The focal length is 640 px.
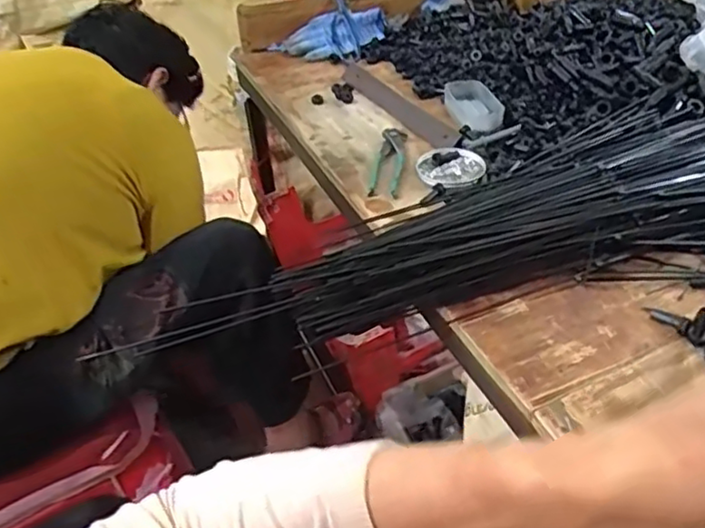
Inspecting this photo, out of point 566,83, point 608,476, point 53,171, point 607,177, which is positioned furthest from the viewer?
point 566,83

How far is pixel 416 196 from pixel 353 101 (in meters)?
0.286

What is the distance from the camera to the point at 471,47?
1049 mm

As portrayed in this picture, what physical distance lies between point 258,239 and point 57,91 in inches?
12.02

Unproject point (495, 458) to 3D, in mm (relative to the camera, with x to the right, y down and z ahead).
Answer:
(60, 81, 269)

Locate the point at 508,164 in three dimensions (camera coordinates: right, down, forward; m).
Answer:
(0.204, -0.130, 0.817)

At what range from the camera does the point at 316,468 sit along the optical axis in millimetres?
340

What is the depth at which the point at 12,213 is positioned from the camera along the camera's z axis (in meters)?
0.790

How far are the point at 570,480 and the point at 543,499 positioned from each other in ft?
0.049

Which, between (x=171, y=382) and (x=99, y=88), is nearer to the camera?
(x=99, y=88)

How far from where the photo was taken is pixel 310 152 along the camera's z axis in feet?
2.991

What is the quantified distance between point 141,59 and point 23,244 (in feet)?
1.372

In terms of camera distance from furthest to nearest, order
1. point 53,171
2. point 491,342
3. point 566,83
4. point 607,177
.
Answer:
1. point 566,83
2. point 53,171
3. point 607,177
4. point 491,342

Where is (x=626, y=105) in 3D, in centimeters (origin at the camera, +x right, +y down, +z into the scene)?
(38.8, -22.4, 86.3)

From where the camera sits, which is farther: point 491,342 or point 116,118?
point 116,118

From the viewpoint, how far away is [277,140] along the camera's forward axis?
1.363 meters

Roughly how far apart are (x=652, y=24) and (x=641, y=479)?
1067 millimetres

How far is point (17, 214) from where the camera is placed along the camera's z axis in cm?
79.1

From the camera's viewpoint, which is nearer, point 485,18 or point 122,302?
point 122,302

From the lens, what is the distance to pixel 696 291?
63.6cm

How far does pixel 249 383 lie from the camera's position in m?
0.998

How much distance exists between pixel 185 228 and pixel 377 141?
11.92 inches

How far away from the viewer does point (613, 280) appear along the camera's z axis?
2.139 feet
